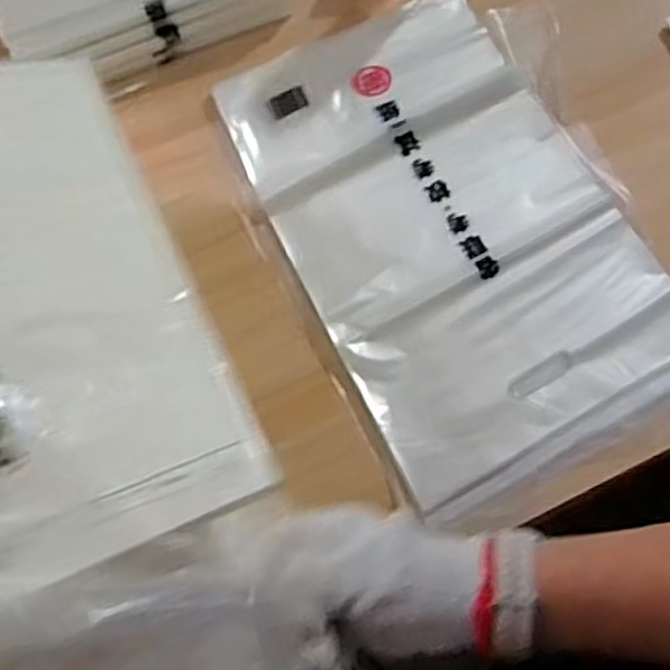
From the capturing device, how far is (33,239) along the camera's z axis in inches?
21.07

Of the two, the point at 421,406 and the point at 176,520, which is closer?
the point at 176,520

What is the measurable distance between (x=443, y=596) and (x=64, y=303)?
28.5 cm

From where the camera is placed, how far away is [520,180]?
0.701m

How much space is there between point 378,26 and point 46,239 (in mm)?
434

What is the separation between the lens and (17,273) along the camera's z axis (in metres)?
0.523

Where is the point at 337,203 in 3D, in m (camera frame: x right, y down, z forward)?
(0.005, -0.124, 0.728)

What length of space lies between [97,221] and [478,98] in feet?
1.262

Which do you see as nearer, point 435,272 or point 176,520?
point 176,520

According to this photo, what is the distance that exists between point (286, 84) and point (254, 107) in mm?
42

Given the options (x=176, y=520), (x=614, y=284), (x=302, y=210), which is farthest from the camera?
(x=302, y=210)

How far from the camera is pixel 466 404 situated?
643 mm

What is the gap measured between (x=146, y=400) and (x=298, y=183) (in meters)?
0.328

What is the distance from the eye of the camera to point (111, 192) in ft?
1.852

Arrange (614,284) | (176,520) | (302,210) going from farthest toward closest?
(302,210)
(614,284)
(176,520)

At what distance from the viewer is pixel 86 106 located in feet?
1.945

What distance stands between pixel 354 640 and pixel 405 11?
0.618 m

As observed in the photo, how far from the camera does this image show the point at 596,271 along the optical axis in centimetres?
65.1

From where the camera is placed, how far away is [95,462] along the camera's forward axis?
47.6 centimetres

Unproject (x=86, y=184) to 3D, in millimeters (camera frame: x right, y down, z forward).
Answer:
(-164, -105, 563)

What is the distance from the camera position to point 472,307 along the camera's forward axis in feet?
2.187

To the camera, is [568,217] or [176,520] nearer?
[176,520]

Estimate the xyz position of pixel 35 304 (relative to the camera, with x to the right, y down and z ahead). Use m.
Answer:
(-0.175, -0.022, 0.514)
